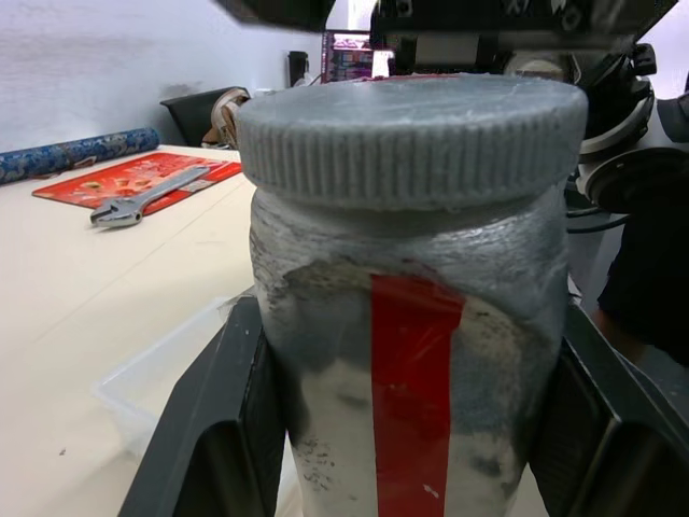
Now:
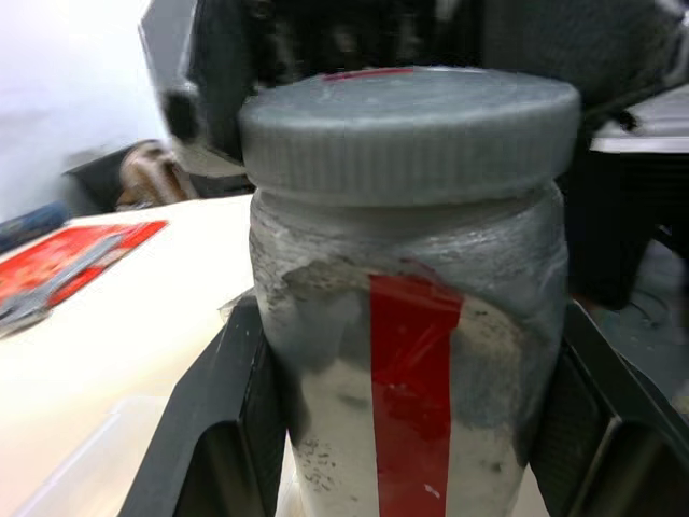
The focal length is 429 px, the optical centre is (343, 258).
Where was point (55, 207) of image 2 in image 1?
[151, 130]
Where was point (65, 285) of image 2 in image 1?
[156, 200]
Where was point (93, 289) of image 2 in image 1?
[179, 208]
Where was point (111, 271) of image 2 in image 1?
[196, 198]
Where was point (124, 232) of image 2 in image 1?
[209, 166]
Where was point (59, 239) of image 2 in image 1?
[152, 160]
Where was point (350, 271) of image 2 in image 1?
moved
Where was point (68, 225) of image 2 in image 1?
[159, 149]
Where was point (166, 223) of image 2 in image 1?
hidden
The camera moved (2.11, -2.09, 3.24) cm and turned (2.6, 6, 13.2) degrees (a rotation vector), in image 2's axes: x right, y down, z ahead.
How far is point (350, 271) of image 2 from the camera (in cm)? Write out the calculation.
Match in image 1: it moved, so can't triangulate
Depth by eye ~ 5.6 cm
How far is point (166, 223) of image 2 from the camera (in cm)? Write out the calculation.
Match in image 1: hidden, so can't triangulate
Depth by eye ~ 74.2 cm
